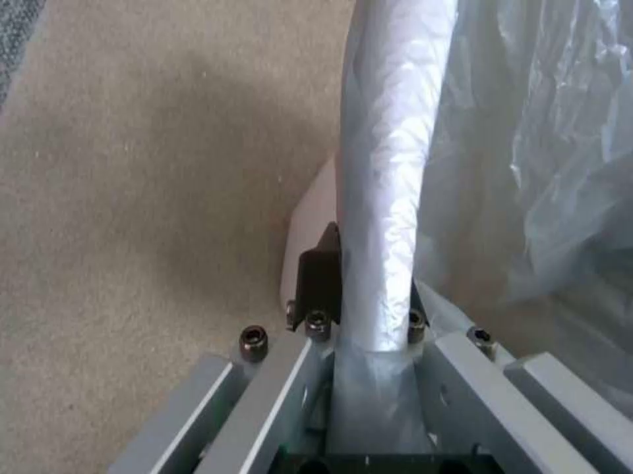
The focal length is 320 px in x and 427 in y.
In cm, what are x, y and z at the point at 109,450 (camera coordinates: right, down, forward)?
(-16.9, 13.0, 26.0)

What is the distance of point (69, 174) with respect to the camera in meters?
0.28

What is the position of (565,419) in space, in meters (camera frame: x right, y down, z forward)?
(0.054, 0.030, 0.070)

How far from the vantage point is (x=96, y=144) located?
0.29m

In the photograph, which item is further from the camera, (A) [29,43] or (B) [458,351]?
(A) [29,43]

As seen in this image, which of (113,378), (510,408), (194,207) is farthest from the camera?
(194,207)

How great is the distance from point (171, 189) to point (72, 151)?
3.31 inches

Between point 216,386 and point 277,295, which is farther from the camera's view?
point 277,295

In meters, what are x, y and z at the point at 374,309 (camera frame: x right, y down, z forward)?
(0.017, 0.016, 0.093)

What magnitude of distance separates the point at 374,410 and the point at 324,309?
31mm

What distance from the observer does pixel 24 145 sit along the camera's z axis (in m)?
0.27

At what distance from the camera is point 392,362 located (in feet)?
0.30

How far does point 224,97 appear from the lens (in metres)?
0.34

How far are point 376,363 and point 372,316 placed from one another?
0.01m

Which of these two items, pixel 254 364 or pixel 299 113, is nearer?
pixel 254 364

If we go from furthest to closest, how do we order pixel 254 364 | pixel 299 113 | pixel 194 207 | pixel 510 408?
pixel 299 113, pixel 194 207, pixel 254 364, pixel 510 408

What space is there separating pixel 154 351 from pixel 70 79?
20.0 centimetres

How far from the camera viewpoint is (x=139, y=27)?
0.32m

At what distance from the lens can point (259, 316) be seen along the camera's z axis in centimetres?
31.2

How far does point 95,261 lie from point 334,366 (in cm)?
25.9

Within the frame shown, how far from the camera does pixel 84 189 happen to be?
27.9 centimetres

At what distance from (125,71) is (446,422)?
0.35 meters

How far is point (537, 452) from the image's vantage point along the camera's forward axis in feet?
0.20
